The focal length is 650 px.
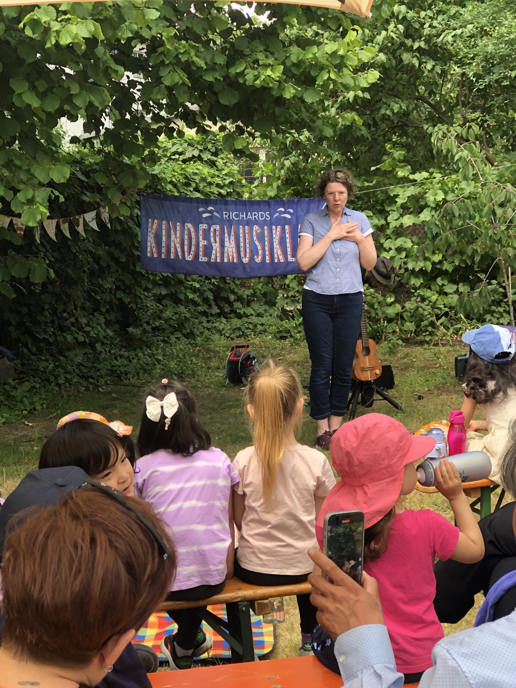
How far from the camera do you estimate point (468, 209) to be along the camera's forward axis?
5055 mm

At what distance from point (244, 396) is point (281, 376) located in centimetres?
31

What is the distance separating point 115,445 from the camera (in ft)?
7.43

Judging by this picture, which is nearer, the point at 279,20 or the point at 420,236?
the point at 279,20

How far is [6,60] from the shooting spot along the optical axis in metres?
4.39

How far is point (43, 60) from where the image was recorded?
4.40 m

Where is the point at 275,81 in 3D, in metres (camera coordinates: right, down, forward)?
(0.14, -2.00, 4.96)

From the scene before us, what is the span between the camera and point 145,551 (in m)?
1.04

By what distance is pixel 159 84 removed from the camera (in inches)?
199

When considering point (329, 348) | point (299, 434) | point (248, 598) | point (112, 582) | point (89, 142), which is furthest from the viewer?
point (89, 142)

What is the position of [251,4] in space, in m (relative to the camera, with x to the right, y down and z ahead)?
(-0.05, -2.69, 5.16)

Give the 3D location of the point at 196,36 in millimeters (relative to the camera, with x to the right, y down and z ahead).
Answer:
(-490, -2454, 5199)

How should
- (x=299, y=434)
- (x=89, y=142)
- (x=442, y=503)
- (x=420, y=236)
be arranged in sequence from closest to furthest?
1. (x=299, y=434)
2. (x=442, y=503)
3. (x=89, y=142)
4. (x=420, y=236)

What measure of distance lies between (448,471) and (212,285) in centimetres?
824

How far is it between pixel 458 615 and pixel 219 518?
2.86 feet

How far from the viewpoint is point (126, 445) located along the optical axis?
8.28ft

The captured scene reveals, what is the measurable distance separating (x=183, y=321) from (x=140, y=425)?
6974 mm

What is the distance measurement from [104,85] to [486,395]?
3535 millimetres

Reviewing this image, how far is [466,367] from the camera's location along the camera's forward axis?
3.23 metres

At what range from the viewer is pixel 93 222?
23.1 ft

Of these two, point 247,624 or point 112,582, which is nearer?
point 112,582

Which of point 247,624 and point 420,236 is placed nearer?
point 247,624

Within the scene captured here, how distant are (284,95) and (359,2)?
7.53 feet
